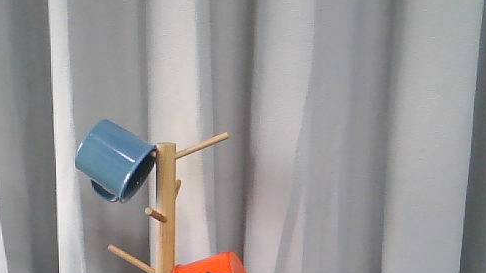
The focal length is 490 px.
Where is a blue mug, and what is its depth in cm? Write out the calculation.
Pixel: (115, 158)
Opposite edges: (81, 142), (143, 180)
Size in the image = sqrt((143 - 81)^2 + (180 - 142)^2) = 73 px
Actual size: about 8.1 cm
Distance from the camera = focal length * actual size / size in the image = 490 * 8.1 / 73 = 54.4 cm
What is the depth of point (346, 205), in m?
0.644
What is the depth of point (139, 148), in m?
0.552
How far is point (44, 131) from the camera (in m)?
0.708
